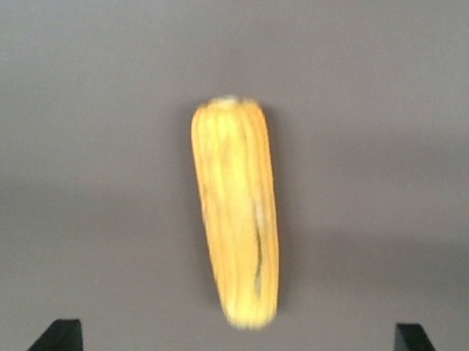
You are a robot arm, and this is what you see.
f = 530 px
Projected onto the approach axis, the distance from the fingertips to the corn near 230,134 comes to 166 mm.
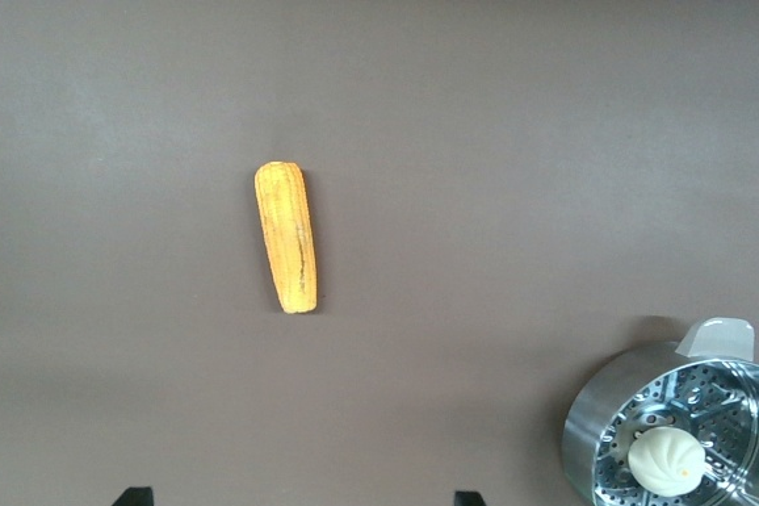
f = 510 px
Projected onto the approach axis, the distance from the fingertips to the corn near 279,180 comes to 354 mm.
